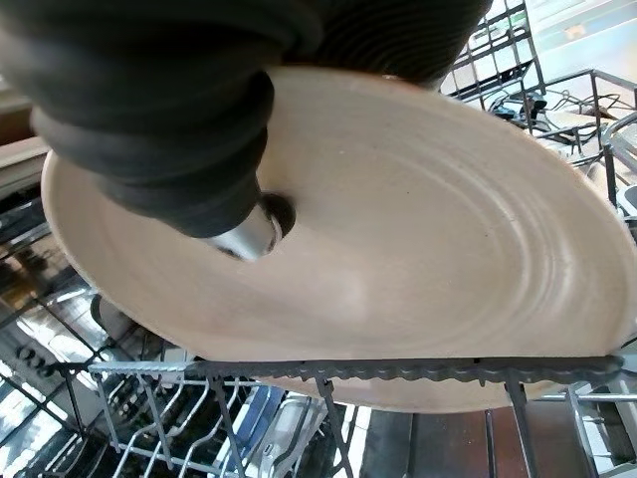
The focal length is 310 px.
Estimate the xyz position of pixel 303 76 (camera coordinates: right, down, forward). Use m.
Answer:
(0.000, -0.036, 0.064)

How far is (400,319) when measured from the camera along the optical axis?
0.539ft

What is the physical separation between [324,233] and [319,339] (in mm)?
88

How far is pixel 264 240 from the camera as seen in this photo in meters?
0.102

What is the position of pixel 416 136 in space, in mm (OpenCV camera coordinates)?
(27, -28, 74)

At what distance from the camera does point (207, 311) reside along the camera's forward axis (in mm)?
191

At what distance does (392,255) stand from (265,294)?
80mm

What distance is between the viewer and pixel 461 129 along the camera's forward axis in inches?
2.68

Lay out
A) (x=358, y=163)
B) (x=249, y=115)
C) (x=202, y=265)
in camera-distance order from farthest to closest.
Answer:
(x=202, y=265)
(x=358, y=163)
(x=249, y=115)

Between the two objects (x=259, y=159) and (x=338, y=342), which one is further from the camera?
(x=338, y=342)

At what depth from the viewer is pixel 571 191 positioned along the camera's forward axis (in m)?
0.072

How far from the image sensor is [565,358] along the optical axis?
110 mm

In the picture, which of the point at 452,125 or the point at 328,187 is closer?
the point at 452,125

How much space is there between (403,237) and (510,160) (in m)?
0.052

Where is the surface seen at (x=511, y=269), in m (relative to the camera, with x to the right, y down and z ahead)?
(0.071, 0.005, 0.107)

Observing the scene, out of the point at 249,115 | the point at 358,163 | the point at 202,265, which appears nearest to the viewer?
the point at 249,115

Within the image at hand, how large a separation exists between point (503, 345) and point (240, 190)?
12.6 cm

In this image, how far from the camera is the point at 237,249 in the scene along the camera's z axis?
9.9cm

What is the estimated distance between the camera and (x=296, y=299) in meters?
0.180

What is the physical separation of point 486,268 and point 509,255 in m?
0.011

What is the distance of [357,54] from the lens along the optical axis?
67mm

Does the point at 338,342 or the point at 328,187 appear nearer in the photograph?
the point at 328,187

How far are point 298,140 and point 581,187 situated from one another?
0.067 m
